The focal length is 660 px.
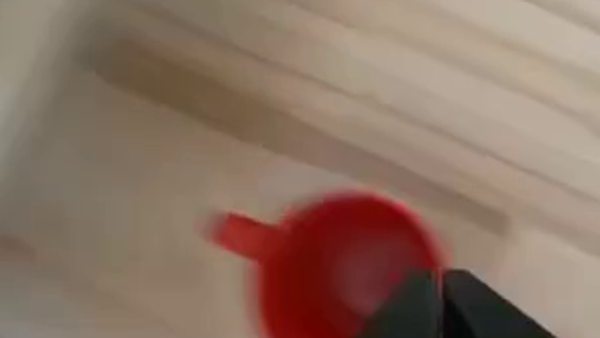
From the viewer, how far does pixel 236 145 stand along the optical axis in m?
0.39

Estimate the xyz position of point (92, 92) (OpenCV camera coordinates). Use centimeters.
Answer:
(-12.3, -4.6, 41.8)

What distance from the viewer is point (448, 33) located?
1.218ft

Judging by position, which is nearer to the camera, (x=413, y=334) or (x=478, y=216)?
(x=413, y=334)

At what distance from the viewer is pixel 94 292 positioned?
40.2cm

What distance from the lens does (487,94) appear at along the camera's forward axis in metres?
0.36

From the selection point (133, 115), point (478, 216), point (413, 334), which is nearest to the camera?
point (413, 334)

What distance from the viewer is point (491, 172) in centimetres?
35.5

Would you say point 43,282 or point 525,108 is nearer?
point 525,108

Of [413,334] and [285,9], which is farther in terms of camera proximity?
[285,9]

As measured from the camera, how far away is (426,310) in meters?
0.09

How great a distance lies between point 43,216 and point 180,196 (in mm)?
86

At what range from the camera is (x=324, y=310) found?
0.35m

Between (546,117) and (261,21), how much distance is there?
17.4cm

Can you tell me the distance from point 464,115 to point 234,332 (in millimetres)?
179

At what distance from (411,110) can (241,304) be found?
14.6cm

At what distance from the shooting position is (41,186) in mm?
419

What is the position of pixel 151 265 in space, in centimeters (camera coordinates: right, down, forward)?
(-8.4, 5.6, 39.6)

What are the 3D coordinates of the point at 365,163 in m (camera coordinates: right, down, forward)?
(0.038, -0.003, 0.372)

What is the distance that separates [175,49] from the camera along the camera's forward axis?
1.341ft

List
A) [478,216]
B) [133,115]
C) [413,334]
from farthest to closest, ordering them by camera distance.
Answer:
[133,115]
[478,216]
[413,334]

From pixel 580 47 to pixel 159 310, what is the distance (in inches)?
11.08

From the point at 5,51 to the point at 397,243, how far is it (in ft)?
0.67
